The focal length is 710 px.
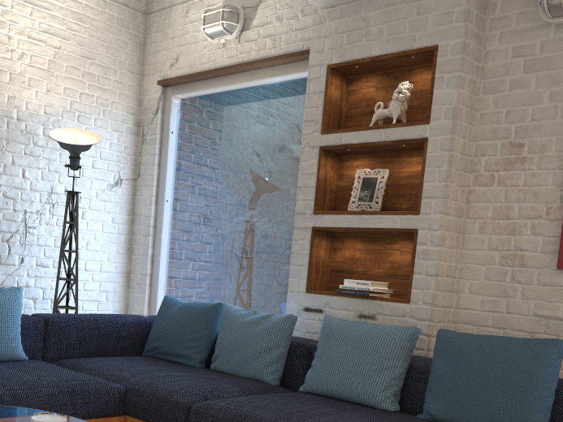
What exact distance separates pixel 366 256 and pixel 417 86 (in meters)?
0.92

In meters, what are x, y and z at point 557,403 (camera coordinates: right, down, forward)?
(1.07, 0.74, 2.69)

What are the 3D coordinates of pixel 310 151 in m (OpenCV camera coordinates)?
(0.16, -0.32, 4.11)

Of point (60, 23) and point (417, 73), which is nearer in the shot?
point (417, 73)

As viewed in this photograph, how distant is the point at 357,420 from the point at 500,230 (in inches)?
50.4

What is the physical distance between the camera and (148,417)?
10.3 ft

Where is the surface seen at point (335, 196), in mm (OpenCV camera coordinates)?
(305, -74, 4152)

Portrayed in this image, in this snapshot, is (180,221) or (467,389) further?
(180,221)

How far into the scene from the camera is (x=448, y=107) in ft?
11.7

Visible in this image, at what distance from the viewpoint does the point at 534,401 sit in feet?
8.60

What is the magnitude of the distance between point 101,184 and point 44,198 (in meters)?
0.48

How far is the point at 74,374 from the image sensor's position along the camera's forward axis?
3275 mm

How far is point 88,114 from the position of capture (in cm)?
522

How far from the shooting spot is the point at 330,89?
4.11 meters

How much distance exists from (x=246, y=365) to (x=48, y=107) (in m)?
2.47

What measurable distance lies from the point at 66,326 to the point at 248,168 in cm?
163

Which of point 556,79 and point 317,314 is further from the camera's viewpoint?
point 317,314

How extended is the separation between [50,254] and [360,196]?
2325 mm

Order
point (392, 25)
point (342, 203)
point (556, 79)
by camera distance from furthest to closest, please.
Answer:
point (342, 203)
point (392, 25)
point (556, 79)

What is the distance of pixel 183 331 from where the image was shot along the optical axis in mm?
4012

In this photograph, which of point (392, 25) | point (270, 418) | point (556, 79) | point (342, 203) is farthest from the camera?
point (342, 203)

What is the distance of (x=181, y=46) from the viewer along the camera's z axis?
5297 mm

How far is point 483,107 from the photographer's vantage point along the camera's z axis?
11.9ft
